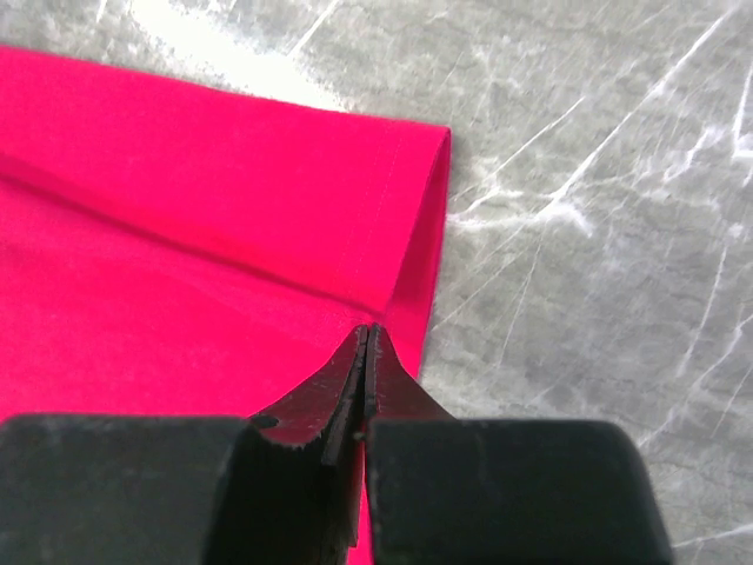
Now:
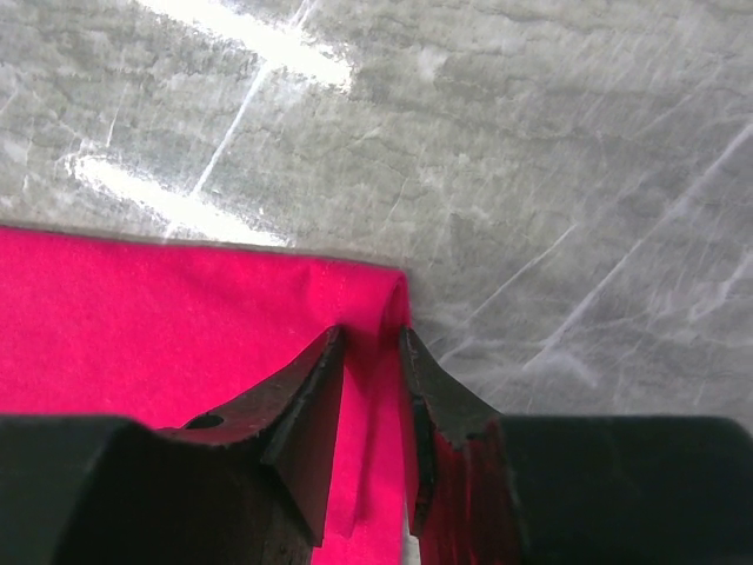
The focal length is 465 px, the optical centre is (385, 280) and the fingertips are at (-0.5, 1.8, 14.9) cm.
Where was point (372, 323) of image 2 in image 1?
[421, 175]
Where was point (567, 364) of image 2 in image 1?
[570, 215]
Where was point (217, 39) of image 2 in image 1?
out of view
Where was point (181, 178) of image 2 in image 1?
[285, 39]
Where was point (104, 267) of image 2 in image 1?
[204, 108]
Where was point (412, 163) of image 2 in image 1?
[467, 40]
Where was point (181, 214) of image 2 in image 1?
[280, 69]
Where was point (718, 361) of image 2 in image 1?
[684, 218]
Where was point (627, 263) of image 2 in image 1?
[620, 130]
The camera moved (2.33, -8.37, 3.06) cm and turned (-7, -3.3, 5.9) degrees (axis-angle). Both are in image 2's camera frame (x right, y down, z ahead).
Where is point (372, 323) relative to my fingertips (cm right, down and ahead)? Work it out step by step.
Match in image 1: (421, 175)
Lens distortion: small
Corrected for the turn = (421, 175) rotated by (7, 3.3, -5.9) degrees = (435, 108)
Shift in y = 108 - 323 = -215 px
Pixels from centre = 108 - 280 = -172 px
Depth = (focal length * move down - pixels from centre * move ahead) / shift = (465 * (-8.37) - (-172) * 3.06) / (-215) = (-3892.05 - (-526.32)) / (-215) = -3365.73 / (-215) = 15.7 cm
Right of the camera = (x - centre x) * depth / focal length = (372 - 385) * 15.7 / 465 = -0.4 cm
Down from the camera = (y - centre y) * depth / focal length = (323 - 280) * 15.7 / 465 = 1.5 cm
From the fingertips = (right, down, depth) - fingertips = (-0.4, 1.5, 15.7) - (-0.5, 1.8, 14.9) = (0.1, -0.3, 0.8) cm
Would the fingertips close on that exact spot? maybe
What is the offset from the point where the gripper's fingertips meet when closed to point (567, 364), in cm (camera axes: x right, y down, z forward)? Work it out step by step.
Match in image 1: (570, 215)
Lens distortion: small
Corrected for the turn = (570, 215) rotated by (7, 3.3, -5.9) degrees = (596, 132)
Shift in y = 132 - 364 = -232 px
Pixels from centre = 132 - 280 = -148 px
Depth = (focal length * move down - pixels from centre * move ahead) / shift = (465 * (-8.37) - (-148) * 3.06) / (-232) = (-3892.05 - (-452.88)) / (-232) = -3439.17 / (-232) = 14.8 cm
Right of the camera = (x - centre x) * depth / focal length = (567 - 385) * 14.8 / 465 = 5.8 cm
Down from the camera = (y - centre y) * depth / focal length = (364 - 280) * 14.8 / 465 = 2.7 cm
From the fingertips = (right, down, depth) - fingertips = (5.8, 2.7, 14.8) - (-0.5, 1.8, 14.9) = (6.3, 0.9, -0.1) cm
Would the fingertips close on that exact spot? no
